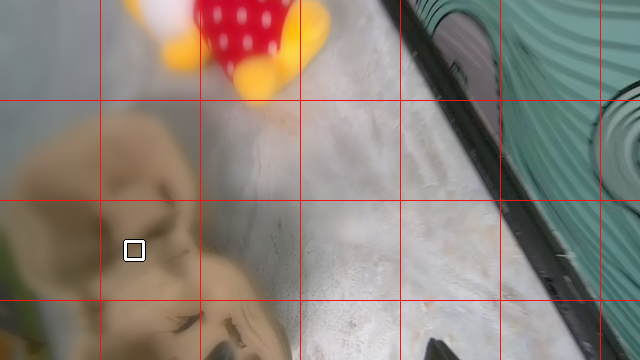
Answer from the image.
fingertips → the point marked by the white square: 14.4 cm
